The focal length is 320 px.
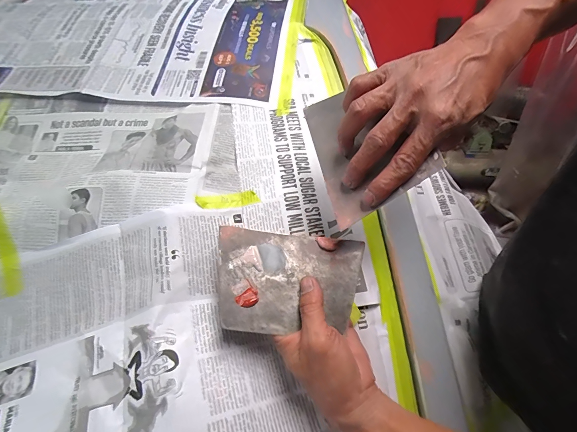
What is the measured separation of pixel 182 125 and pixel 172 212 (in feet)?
0.47

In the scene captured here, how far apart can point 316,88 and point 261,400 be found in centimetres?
40.6

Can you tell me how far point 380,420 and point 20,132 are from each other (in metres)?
0.56

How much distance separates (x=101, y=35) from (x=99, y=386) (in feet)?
1.79

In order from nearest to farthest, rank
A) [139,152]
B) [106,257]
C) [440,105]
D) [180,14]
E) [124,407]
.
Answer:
[440,105] < [124,407] < [106,257] < [139,152] < [180,14]

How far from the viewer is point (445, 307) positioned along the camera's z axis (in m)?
0.39

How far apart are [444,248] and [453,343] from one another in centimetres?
11.8

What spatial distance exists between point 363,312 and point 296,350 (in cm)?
9.9

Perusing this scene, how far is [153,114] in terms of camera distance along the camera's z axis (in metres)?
0.45

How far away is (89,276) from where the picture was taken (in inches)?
12.87

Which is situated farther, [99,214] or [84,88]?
[84,88]

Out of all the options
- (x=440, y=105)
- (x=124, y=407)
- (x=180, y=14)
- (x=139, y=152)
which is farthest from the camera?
(x=180, y=14)

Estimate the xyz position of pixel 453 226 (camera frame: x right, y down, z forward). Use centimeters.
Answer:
(22.3, 1.4, 42.8)

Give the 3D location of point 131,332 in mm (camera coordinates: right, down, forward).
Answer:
(-145, 108, 291)

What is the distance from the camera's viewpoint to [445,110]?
0.769 feet

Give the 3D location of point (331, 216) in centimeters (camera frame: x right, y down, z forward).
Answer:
(4.9, 0.1, 36.3)

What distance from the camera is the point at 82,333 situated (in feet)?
1.01

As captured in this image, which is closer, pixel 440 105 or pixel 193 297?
pixel 440 105

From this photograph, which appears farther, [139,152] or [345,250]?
[139,152]

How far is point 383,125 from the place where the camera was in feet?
0.82

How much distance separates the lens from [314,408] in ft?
0.96

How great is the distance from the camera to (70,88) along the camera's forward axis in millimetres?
468

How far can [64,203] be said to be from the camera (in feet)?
1.15
